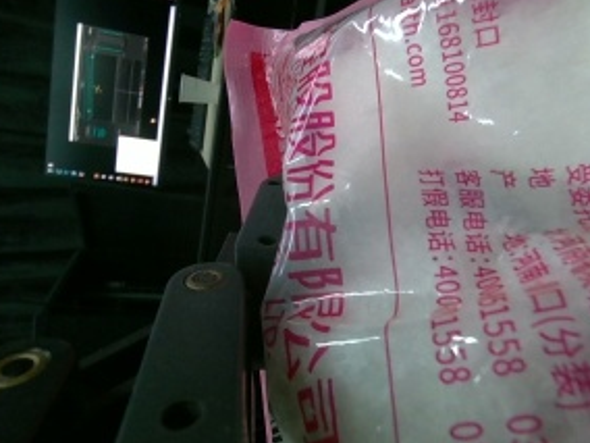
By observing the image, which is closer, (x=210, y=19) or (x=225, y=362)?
(x=225, y=362)

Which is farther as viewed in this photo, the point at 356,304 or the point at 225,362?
the point at 356,304

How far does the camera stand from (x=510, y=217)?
9.0cm

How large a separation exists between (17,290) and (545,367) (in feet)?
6.638

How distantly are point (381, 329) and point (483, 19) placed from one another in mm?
69

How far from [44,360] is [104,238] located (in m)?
1.778

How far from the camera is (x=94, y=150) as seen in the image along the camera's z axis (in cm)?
148.2

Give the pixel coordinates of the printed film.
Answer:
[528, 219]

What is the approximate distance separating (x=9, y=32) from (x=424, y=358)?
194.2 centimetres

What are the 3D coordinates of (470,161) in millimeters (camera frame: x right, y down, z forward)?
(37, -13, 92)

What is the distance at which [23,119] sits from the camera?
1671 millimetres

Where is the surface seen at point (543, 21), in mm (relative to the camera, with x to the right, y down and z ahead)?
(52, -42, 89)

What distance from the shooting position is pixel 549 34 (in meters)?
0.088

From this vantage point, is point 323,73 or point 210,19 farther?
point 210,19

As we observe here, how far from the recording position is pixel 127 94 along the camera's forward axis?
1449mm

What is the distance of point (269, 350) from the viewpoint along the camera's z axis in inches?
3.27

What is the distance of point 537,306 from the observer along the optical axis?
0.247 feet

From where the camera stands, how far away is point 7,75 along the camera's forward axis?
1.638 m
